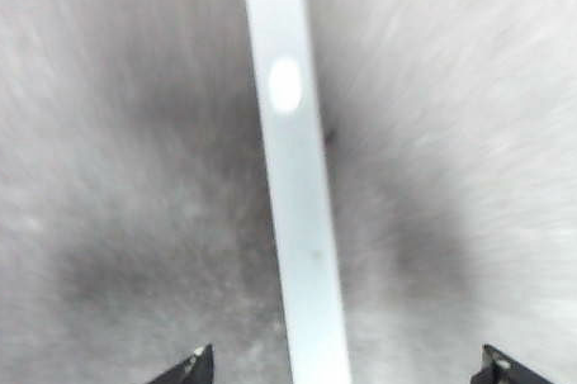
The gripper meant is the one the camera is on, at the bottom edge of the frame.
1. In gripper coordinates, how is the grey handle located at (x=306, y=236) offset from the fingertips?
Left: 0.014 m / up: 0.008 m / forward: 0.068 m
